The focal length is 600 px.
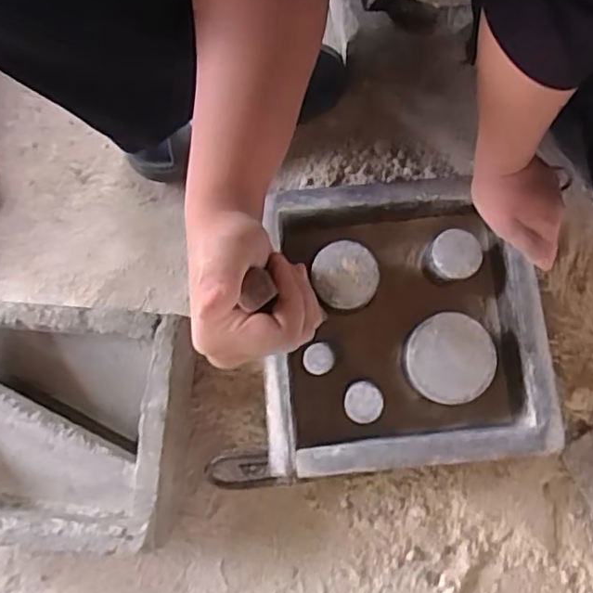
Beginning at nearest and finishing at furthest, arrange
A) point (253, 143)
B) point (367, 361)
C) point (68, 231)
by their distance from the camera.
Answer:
1. point (253, 143)
2. point (367, 361)
3. point (68, 231)

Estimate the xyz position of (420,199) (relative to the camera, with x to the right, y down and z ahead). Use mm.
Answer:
(113, -88, 527)

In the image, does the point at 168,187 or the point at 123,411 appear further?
the point at 168,187

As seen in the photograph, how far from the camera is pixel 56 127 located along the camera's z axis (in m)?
0.69

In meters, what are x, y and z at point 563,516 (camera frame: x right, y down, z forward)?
(0.256, 0.207, 0.579)

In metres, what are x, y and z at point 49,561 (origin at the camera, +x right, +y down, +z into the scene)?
(-0.232, 0.248, 0.631)

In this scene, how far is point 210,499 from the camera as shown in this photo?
0.63 meters

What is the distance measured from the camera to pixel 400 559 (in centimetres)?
59.8

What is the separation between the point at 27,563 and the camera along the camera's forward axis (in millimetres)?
631

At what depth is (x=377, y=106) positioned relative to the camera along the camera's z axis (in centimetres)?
66.7

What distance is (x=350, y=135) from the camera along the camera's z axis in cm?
66.2

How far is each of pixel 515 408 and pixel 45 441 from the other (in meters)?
0.42

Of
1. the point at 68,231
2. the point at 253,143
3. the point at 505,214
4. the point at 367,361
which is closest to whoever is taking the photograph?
the point at 253,143

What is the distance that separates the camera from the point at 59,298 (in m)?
0.67

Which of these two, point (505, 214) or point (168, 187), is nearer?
point (505, 214)

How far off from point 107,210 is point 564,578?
1.960ft

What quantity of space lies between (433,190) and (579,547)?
0.36 metres

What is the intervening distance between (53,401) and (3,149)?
0.29m

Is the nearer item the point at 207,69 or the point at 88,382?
the point at 207,69

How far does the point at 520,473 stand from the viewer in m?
0.58

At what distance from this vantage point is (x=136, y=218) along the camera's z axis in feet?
2.23

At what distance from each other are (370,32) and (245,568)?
1.791 ft

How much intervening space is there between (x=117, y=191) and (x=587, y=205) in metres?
0.52
